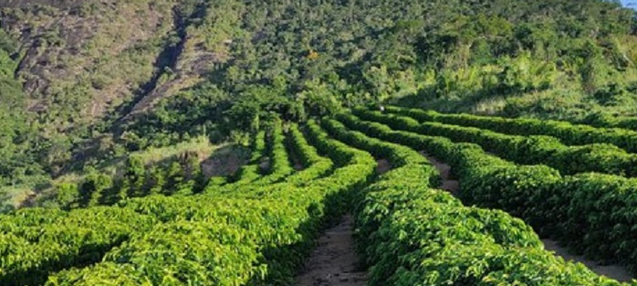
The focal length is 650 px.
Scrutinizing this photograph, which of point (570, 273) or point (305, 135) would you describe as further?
point (305, 135)

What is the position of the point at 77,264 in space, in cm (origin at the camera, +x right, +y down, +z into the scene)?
(-401, 202, 1089)

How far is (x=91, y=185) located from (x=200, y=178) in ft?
43.6

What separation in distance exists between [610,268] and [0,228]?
12.8 meters

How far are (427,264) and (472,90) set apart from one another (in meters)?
41.9

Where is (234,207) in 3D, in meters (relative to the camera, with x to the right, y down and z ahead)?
(-1.60, 1.23, 12.34)

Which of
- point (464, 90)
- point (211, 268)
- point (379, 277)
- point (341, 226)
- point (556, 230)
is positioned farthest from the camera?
point (464, 90)

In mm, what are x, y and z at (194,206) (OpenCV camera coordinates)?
(-2625, 1345, 13872)

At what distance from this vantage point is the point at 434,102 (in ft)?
169

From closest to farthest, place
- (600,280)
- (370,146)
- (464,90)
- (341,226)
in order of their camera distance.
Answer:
1. (600,280)
2. (341,226)
3. (370,146)
4. (464,90)

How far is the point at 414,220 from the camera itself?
9.48 metres

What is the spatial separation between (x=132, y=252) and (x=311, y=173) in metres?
19.4

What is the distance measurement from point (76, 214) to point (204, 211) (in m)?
4.71

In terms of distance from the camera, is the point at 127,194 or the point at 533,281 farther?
the point at 127,194

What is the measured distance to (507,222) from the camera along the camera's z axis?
372 inches

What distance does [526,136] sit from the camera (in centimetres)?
2635

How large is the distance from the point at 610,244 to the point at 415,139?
2327 centimetres

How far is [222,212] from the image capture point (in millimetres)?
11930

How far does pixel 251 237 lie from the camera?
11.1 meters

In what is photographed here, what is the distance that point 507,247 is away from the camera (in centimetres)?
780

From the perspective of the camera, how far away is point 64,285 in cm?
570

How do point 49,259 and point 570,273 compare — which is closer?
point 570,273

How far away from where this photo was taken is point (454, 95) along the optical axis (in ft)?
162
